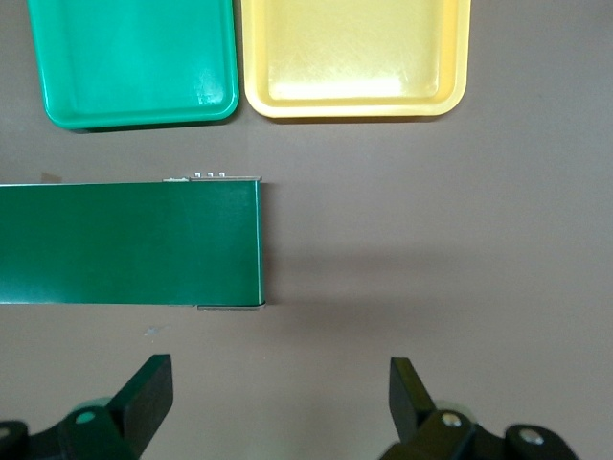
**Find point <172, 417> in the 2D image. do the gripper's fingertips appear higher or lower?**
higher

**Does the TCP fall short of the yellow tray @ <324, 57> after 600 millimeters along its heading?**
no

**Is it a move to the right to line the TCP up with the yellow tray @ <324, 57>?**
yes

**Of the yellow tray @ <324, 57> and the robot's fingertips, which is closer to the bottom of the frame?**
the robot's fingertips

